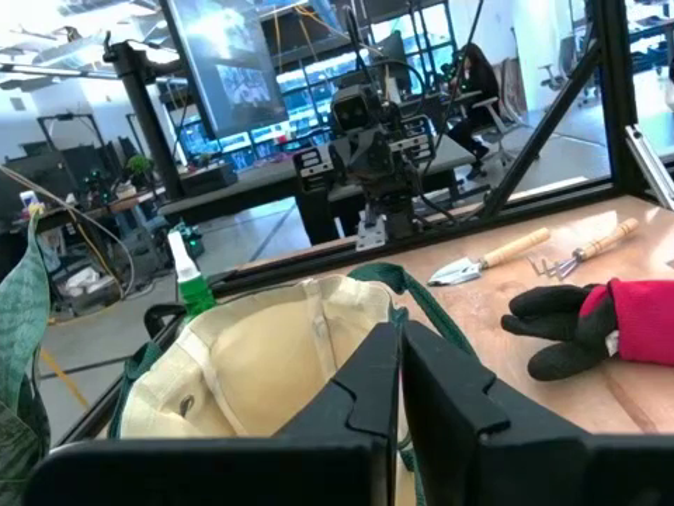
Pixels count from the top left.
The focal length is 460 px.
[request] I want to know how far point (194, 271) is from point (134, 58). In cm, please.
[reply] The segment joining point (194, 271) and point (134, 58) has a length of 84.3 centimeters.
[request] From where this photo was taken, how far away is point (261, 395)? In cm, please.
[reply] Point (261, 395) sits 31.7 centimeters from the camera.
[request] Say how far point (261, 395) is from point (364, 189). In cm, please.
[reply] The actual distance between point (261, 395) and point (364, 189) is close to 48.5 centimeters.
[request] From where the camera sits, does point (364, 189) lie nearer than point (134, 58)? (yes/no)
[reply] yes
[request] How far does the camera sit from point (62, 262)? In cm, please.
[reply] The estimated depth of point (62, 262) from the camera is 481.2 centimeters.
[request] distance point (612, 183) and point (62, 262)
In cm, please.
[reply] The real-world distance between point (612, 183) and point (62, 262) is approximately 528.1 centimeters.
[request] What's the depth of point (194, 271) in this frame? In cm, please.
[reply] The estimated depth of point (194, 271) from the camera is 53.3 centimeters.
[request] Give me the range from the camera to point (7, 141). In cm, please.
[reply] The image puts point (7, 141) at a depth of 483.6 centimeters.
